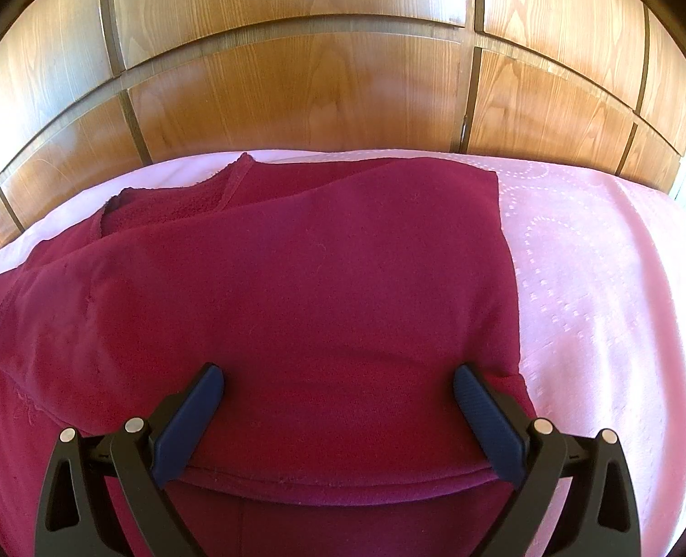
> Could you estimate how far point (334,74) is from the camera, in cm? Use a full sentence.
The z-distance from the camera to point (334,74) is 21 centimetres.
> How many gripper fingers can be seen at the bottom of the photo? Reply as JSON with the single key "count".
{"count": 2}
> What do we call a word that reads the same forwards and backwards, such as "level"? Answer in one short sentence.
It is called a palindrome.
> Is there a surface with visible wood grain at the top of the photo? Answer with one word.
Yes
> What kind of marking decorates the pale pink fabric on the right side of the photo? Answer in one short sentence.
It has curving lines of small pale dots.
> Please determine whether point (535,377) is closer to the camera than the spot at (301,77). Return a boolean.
True
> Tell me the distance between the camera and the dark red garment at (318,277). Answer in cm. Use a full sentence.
The depth of the dark red garment at (318,277) is 11 centimetres.
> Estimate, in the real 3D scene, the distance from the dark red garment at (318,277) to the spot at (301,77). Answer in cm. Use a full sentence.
The vector from the dark red garment at (318,277) to the spot at (301,77) has a length of 21 centimetres.
